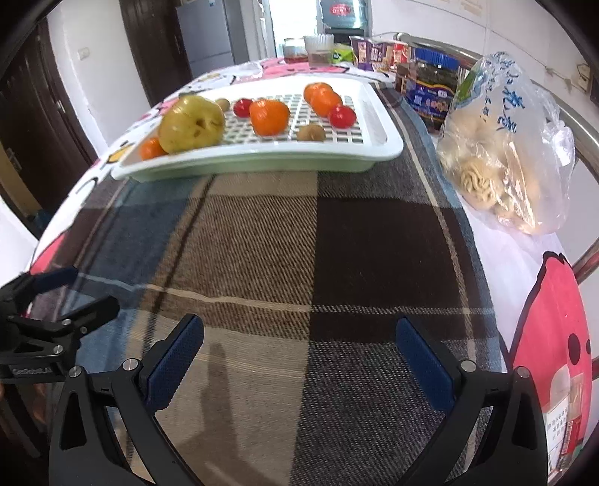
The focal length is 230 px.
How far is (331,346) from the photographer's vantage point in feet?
0.38

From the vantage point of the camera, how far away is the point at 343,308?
0.13 meters

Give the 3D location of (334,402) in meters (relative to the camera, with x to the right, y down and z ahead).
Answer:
(0.019, 0.077, 0.097)

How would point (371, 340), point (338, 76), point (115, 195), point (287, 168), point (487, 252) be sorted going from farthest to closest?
point (338, 76), point (115, 195), point (287, 168), point (487, 252), point (371, 340)

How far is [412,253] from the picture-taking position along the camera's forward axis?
14.4 cm

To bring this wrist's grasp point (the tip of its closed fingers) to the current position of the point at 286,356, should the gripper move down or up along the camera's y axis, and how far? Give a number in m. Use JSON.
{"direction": "down", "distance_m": 0.020}

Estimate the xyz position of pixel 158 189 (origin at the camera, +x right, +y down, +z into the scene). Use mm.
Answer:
(-150, -65, 211)

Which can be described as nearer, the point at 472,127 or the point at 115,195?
the point at 472,127

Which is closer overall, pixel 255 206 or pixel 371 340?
pixel 371 340

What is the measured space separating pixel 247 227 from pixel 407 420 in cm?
16.4

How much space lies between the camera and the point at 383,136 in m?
0.18

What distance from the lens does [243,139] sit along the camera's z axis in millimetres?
229

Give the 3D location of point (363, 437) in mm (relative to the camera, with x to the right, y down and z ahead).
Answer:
(33, 94, 83)

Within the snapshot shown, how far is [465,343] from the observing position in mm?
104

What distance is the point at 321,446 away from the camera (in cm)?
8.3

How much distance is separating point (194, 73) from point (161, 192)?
2.53 meters

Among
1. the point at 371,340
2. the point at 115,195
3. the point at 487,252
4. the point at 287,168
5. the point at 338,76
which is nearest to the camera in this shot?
the point at 371,340

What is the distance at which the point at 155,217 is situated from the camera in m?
0.19

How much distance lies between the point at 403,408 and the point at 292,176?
0.633 feet

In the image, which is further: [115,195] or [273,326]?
[115,195]

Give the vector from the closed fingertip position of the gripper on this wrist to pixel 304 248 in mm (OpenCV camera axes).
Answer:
(3, -37, 24)

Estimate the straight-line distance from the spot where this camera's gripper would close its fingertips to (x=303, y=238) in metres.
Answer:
0.05

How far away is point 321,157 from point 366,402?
16.4 centimetres

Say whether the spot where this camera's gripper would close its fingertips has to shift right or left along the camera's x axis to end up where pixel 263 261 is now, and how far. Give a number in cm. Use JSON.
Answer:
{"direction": "left", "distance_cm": 2.3}

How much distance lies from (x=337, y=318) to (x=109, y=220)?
0.26 m

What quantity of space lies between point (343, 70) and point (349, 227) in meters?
0.56

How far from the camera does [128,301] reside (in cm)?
13.7
